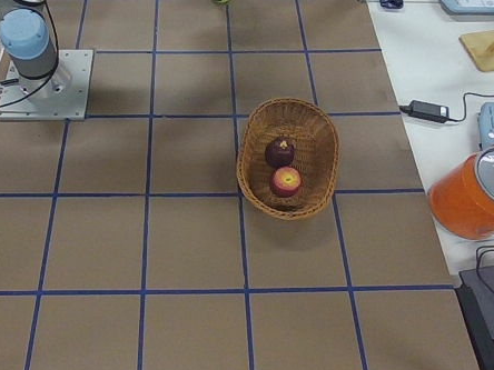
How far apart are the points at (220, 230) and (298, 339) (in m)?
0.291
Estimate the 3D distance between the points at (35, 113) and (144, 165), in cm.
35.7
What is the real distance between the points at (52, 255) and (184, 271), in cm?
31.8
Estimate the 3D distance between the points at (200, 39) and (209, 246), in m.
0.668
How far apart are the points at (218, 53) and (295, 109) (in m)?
0.321
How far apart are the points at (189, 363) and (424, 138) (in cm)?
91.7
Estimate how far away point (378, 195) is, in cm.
105.6
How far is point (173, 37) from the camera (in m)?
1.334
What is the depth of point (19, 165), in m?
1.107
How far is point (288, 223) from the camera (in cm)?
102.0
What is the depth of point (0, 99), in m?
1.196
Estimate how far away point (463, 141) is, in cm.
122.0
